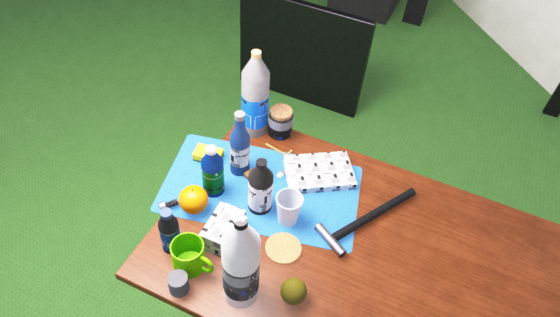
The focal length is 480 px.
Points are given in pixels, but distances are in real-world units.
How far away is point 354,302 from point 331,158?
47.6cm

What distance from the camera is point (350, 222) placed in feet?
4.514

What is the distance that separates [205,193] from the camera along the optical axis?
1.341m

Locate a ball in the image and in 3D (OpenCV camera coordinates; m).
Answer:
(293, 291), at (0.033, 0.321, 1.150)

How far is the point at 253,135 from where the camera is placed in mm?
1582

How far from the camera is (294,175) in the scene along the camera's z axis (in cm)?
145.4

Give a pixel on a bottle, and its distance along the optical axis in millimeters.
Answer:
(260, 188), 1286 millimeters

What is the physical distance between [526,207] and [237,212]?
2010 mm

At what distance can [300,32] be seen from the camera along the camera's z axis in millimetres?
2808

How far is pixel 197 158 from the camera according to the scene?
58.60 inches

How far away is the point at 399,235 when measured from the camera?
135.6cm

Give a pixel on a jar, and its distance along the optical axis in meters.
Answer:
(280, 121), 1.526 meters

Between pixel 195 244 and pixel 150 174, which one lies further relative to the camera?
pixel 150 174

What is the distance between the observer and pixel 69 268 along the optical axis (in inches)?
87.73

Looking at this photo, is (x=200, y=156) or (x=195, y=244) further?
(x=200, y=156)

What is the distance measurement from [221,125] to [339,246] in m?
1.801

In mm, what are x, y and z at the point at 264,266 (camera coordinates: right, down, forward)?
(-41, 286, 1263)

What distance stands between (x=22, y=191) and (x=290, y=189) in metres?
1.837

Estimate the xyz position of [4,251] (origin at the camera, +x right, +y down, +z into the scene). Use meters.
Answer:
(-1.314, 0.445, 2.268)

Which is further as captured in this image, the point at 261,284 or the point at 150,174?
the point at 150,174
